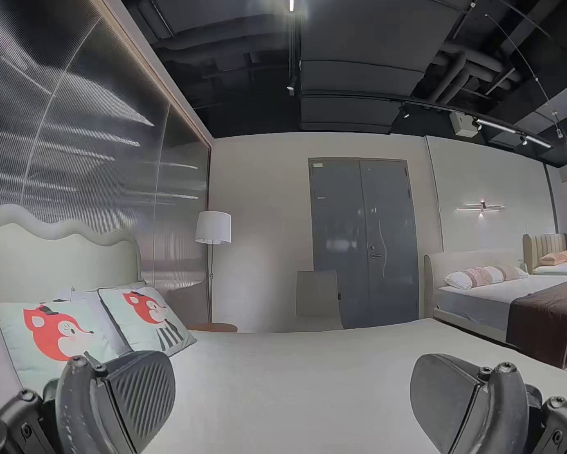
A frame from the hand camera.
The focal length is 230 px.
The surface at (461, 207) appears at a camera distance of 284.7 centimeters.
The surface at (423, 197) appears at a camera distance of 293.7 centimeters.
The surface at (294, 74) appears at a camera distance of 196.6 centimeters.
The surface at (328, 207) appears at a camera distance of 298.1 centimeters.
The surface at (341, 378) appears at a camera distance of 66.7 centimeters.
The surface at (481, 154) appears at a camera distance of 298.7 centimeters.
